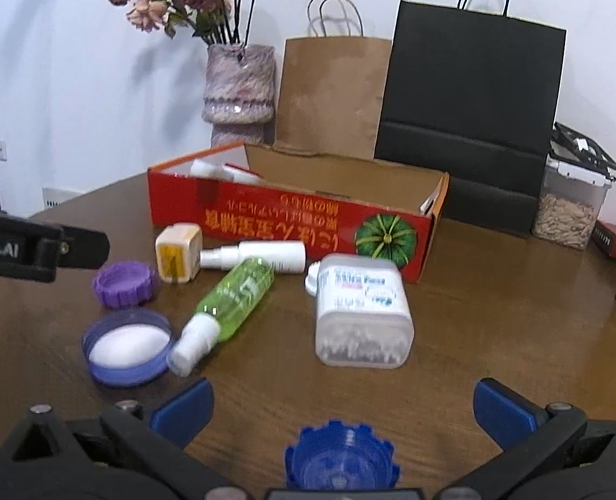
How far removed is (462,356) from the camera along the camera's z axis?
0.27 meters

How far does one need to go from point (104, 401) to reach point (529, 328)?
337mm

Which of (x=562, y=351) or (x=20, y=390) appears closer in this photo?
(x=20, y=390)

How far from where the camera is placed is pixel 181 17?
60.7 centimetres

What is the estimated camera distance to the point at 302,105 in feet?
2.18

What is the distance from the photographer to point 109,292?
0.29 m

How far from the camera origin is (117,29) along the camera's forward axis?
2.767ft

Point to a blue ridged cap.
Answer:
(342,457)

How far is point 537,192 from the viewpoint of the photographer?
498 mm

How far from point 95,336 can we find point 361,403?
18.9 centimetres

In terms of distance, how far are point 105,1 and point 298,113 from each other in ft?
2.35

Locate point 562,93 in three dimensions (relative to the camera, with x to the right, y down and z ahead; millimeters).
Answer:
(409, -271, 524)

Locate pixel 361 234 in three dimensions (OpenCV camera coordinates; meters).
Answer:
(0.049, -0.015, 0.367)

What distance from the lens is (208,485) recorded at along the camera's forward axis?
0.06 m

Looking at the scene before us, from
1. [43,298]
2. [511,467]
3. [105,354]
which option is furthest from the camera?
[43,298]

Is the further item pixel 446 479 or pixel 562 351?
pixel 562 351

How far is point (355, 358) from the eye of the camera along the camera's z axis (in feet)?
0.83

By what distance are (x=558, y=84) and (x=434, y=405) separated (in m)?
0.47
